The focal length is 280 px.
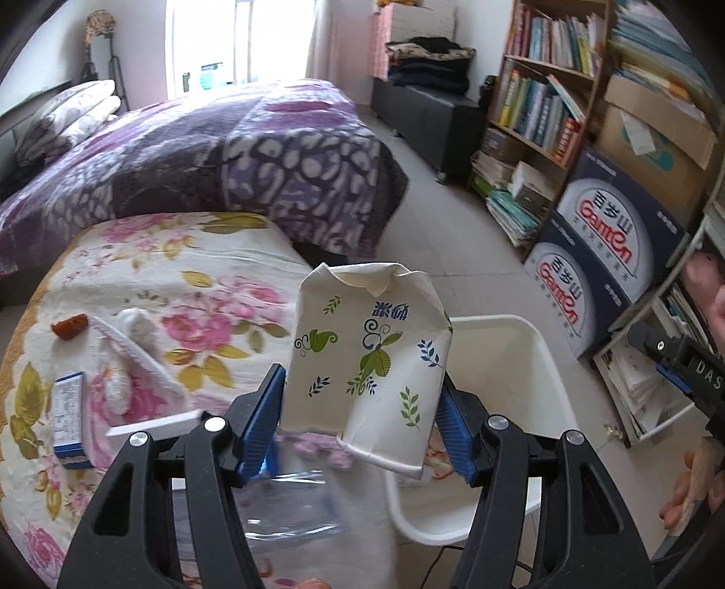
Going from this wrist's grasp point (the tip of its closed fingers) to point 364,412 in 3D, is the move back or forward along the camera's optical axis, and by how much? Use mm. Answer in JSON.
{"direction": "back", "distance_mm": 30}

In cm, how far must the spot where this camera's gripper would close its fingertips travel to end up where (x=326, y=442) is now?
10.3

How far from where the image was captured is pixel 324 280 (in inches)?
4.34

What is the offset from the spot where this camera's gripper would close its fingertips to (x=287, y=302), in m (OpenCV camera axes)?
(-0.077, -0.032, 0.175)

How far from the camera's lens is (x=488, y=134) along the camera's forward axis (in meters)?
0.865

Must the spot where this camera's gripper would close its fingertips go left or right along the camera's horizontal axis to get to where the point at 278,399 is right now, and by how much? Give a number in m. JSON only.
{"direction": "left", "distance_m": 0.030}

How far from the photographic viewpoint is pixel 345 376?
0.105 meters

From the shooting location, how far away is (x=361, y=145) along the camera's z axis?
445mm

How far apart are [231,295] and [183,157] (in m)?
0.317

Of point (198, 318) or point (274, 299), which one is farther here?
point (274, 299)

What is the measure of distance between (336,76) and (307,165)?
2.005 m

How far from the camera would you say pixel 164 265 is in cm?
30.3

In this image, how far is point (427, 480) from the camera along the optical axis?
38.3 centimetres

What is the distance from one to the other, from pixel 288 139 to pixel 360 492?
19.84 inches

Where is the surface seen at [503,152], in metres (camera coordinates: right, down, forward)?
(0.552, -0.557, 0.839)

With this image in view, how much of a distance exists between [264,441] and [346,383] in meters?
0.038

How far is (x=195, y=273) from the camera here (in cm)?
30.3

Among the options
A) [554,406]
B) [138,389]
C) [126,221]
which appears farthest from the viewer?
[126,221]

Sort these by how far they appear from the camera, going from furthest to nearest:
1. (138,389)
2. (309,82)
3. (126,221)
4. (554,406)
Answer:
(309,82) > (126,221) > (554,406) > (138,389)

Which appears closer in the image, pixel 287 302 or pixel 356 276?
pixel 356 276

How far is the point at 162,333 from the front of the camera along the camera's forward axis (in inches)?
9.81

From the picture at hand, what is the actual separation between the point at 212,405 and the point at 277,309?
0.403 ft

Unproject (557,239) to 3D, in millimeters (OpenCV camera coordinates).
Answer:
(574, -173, 636)

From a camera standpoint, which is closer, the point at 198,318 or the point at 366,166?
the point at 198,318

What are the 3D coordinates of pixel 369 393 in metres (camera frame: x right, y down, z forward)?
(0.005, 0.035, 0.102)

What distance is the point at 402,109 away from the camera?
1.327 m

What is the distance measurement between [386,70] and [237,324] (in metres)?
1.877
